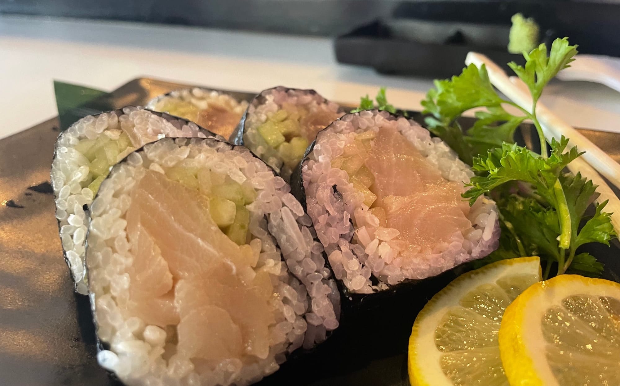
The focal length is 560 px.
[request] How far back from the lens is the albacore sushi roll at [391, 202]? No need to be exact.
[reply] Its depth is about 0.14 meters.
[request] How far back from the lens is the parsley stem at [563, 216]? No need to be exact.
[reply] Its depth is about 0.14 meters.
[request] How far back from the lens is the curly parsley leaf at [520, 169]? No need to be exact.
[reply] Its depth is about 0.13 meters.
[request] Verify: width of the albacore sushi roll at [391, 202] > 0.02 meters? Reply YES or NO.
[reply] YES.
